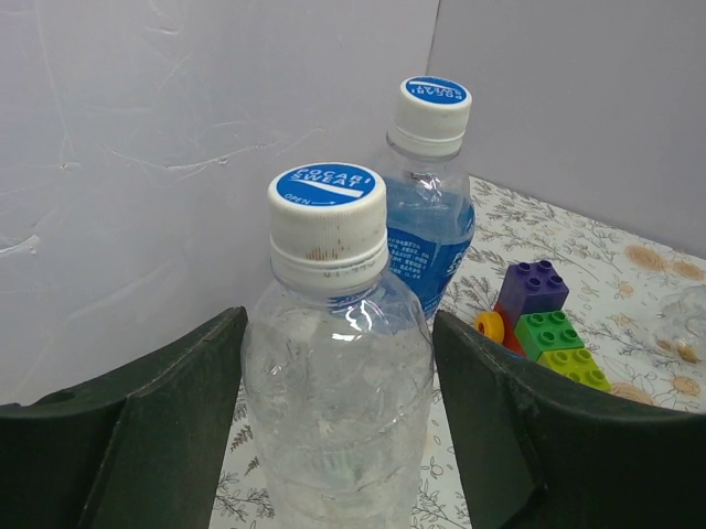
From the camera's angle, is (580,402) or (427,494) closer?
(580,402)

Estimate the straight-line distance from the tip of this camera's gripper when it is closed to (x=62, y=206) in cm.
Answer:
14.3

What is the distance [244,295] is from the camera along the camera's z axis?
0.356 metres

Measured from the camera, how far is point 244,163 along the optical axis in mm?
292

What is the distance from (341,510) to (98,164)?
185 millimetres

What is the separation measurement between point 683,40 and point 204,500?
50.4cm

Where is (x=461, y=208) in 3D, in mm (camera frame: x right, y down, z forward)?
(53, -27, 196)

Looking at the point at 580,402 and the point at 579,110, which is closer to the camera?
the point at 580,402

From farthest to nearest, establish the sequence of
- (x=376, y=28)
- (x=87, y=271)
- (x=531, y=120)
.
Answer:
(x=531, y=120) > (x=376, y=28) > (x=87, y=271)

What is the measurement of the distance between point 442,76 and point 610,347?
0.345 meters

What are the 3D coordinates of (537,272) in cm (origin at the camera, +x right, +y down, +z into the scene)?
(13.9, 0.3, 31.0)

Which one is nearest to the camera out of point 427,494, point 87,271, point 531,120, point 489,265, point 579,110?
point 87,271

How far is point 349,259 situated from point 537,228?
0.419m

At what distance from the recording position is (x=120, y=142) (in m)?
0.208

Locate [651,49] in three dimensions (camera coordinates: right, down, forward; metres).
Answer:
(0.283, -0.202, 0.394)

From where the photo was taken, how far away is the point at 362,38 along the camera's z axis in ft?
1.169

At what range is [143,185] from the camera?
0.230 m

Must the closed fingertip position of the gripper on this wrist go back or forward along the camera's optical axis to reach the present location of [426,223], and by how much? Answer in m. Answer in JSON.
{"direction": "forward", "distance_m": 0.042}

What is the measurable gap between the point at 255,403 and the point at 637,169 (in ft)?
1.587

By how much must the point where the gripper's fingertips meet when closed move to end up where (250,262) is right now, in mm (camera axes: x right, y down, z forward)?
(-73, -23, 196)

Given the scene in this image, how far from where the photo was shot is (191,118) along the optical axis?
239 millimetres

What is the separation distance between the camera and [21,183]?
0.177 meters

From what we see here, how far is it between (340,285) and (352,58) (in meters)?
0.300

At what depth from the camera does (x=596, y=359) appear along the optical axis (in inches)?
13.42

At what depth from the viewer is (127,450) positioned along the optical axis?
7.1cm

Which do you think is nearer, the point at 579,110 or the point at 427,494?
the point at 427,494

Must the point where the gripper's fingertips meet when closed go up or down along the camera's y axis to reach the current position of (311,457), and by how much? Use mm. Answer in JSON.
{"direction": "down", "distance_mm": 41}
